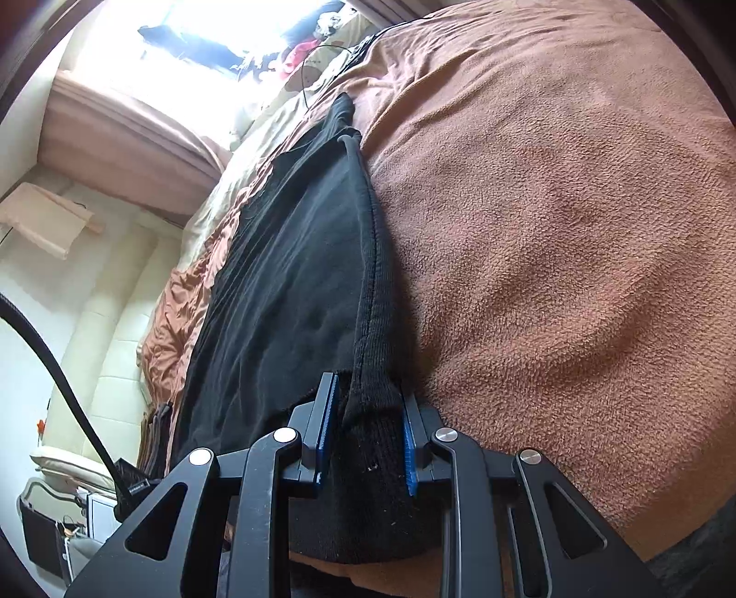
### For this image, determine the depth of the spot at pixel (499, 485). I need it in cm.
6.7 centimetres.

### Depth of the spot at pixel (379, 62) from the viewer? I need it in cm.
40.7 centimetres.

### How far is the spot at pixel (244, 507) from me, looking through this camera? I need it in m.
0.053 metres.

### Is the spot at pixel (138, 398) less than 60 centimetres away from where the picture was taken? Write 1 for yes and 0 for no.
0

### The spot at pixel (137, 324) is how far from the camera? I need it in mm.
1270 millimetres.

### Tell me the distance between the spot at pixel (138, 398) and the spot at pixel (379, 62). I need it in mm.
1585 millimetres.

